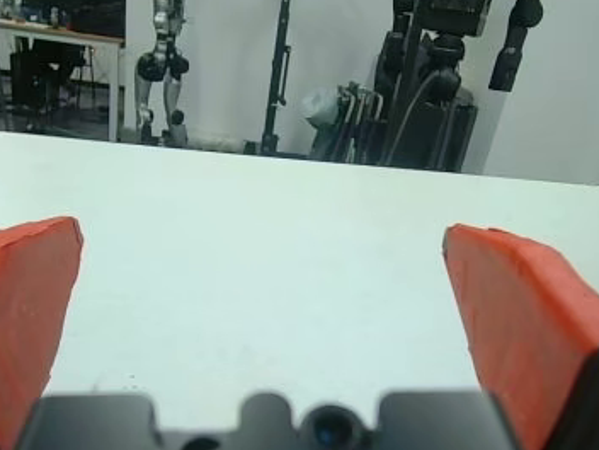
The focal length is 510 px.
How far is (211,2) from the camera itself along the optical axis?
8.449 feet

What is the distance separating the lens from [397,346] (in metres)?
0.298

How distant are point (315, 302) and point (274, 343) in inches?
2.45

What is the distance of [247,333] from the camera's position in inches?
11.27

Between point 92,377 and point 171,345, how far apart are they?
4.6 cm

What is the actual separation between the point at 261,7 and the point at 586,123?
1.709m

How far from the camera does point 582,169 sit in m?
2.789

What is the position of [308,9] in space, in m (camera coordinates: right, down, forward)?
(0.041, -1.061, 2.688)

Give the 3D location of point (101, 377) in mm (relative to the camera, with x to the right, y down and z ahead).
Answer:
(-92, 70, 227)

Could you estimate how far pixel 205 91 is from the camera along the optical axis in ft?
8.873

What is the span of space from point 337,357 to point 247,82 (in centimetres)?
257.2

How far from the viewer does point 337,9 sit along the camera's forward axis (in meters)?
2.695

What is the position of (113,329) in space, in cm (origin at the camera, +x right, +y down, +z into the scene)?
(-10.0, 5.6, 26.6)

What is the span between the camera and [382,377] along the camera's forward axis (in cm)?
26.6

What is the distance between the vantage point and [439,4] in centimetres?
163.1

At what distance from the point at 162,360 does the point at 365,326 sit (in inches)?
5.08

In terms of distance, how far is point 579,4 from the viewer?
2.550 m
